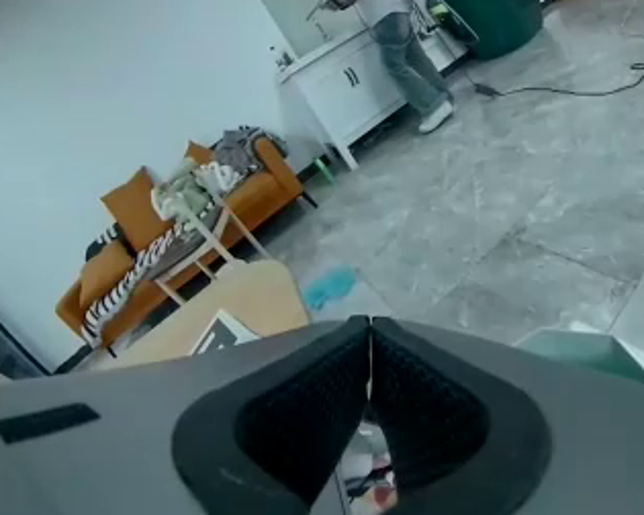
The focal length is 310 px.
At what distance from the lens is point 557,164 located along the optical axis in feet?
2.817

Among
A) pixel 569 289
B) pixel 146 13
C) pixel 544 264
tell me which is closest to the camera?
pixel 569 289

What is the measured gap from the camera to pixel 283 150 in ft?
5.675

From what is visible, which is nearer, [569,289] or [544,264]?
[569,289]

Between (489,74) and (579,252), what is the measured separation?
1889 millimetres

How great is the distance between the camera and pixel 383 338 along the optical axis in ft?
0.349

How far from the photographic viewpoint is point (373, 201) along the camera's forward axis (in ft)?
4.990

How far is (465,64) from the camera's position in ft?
7.635

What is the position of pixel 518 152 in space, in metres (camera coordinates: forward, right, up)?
(1.046, 0.803, 0.398)

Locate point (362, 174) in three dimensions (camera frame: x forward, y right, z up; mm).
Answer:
(1854, 251, 509)

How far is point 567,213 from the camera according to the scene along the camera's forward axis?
2.382ft

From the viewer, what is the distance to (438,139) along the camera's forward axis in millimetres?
1561

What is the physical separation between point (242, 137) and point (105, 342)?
1568mm

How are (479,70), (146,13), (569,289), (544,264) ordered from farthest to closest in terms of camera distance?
(479,70), (146,13), (544,264), (569,289)

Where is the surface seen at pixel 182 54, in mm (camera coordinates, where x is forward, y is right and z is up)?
(1824, -1061, 1375)

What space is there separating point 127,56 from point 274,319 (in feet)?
7.723

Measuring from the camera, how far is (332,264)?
4.425 ft

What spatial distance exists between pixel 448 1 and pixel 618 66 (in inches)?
56.69

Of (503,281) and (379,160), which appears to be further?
(379,160)

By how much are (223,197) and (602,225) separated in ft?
5.951

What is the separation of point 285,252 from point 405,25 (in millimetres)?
1433

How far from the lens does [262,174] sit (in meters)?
1.767

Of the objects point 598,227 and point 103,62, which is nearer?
point 598,227
